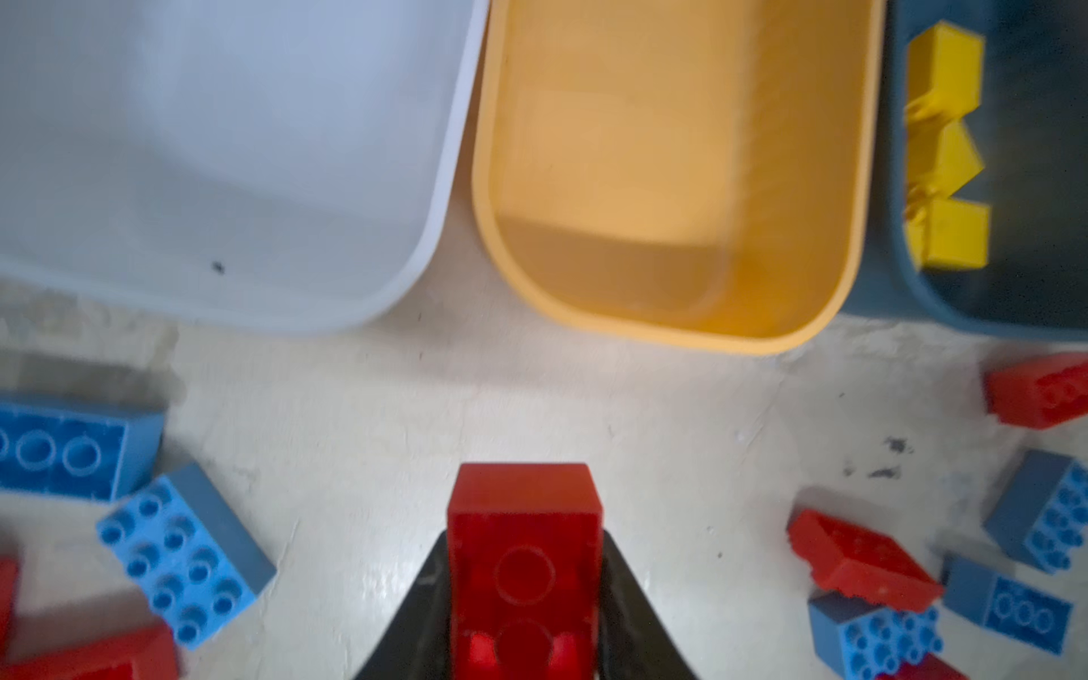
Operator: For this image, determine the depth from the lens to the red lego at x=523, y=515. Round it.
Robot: The camera is 0.07 m from the red lego at x=523, y=515.
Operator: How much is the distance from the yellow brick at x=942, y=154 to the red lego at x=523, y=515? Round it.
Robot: The distance is about 0.29 m.
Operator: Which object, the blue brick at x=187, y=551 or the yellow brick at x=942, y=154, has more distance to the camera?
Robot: I'd go with the yellow brick.
